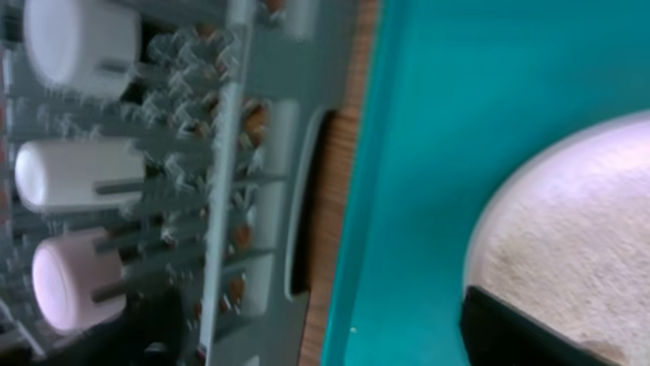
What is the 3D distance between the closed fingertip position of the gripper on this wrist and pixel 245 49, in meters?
0.13

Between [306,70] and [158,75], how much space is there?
167mm

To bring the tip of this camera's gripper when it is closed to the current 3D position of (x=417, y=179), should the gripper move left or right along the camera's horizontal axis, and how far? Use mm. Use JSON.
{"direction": "right", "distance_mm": 64}

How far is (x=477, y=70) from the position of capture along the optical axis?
7.66 inches

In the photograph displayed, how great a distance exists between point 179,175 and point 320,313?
201 millimetres

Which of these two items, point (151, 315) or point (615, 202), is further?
point (615, 202)

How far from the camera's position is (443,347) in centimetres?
22.3

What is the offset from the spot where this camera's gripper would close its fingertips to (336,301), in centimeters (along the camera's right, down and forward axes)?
(1.2, 5.8, 16.0)

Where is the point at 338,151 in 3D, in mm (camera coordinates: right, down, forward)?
(13, -23, 251)

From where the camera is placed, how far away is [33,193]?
290mm

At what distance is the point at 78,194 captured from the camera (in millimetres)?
299

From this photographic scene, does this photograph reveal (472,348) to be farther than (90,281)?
No

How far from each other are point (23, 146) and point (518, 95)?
0.39 meters

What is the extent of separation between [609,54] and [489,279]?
5.31 inches

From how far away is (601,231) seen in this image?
166 millimetres

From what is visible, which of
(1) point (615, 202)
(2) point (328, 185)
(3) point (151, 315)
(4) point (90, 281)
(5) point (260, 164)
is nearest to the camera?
(3) point (151, 315)

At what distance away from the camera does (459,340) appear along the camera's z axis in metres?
0.22

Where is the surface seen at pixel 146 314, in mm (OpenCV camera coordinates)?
(-39, 30, 74)

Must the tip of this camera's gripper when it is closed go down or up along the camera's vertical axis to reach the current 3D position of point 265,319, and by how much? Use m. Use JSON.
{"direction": "down", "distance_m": 0.065}

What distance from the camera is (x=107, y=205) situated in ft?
1.13

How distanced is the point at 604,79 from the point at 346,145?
151 millimetres

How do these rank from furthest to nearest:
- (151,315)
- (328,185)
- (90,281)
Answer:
(90,281), (328,185), (151,315)

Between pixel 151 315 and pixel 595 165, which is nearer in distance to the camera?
pixel 151 315

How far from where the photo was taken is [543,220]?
0.591 ft

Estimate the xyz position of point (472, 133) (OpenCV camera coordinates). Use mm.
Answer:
(92, -29, 200)

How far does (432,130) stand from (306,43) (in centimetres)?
9.7

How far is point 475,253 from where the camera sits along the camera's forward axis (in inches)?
7.91
